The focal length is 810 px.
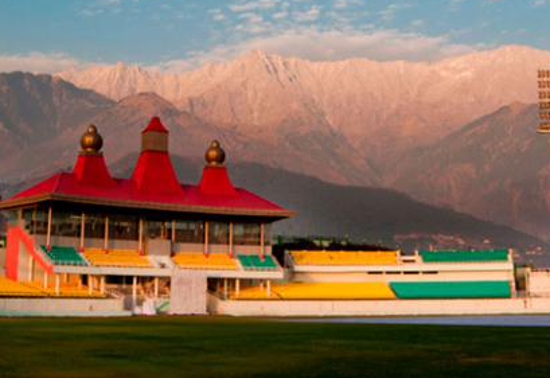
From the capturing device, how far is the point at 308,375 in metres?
18.2

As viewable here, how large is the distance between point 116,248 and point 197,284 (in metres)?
9.81

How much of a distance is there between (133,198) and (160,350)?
2134 inches

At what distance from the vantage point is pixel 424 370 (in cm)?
1903

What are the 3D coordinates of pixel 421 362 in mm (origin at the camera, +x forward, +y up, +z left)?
(21086, -4480, -3791)

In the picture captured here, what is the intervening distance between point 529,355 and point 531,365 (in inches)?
119

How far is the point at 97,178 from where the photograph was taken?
7916cm

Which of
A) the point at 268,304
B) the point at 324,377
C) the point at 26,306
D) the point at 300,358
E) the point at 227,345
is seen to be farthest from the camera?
the point at 268,304

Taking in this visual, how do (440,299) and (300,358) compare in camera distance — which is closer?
(300,358)

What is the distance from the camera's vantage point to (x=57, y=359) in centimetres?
2195

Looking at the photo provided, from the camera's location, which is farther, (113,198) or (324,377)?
(113,198)

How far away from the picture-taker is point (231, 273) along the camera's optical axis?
76840mm

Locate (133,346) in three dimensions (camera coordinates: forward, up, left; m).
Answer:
(27.59, -5.29, 4.75)

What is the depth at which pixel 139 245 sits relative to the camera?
7920cm

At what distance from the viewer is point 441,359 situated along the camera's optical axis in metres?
22.0

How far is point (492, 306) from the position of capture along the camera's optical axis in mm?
74292

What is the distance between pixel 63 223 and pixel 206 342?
47.5 m

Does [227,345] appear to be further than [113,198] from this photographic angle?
No

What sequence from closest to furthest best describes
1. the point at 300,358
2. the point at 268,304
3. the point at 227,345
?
the point at 300,358 < the point at 227,345 < the point at 268,304

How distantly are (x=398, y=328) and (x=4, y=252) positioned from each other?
48580 millimetres

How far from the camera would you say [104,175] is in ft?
263

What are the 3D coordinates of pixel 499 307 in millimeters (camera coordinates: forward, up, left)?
(74413, -10839, -20590)

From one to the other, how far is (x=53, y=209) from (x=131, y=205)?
714 cm
